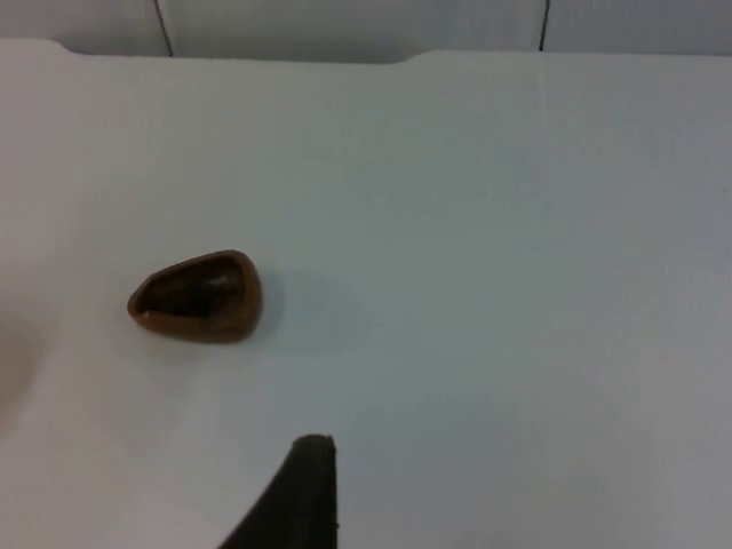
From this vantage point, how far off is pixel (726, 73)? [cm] 68.6
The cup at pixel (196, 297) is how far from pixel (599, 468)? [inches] 11.4
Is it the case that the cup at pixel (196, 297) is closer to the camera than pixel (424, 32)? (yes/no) Yes.
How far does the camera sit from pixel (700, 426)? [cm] 44.1
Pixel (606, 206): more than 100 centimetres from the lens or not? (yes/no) No.
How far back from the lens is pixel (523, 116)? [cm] 65.4
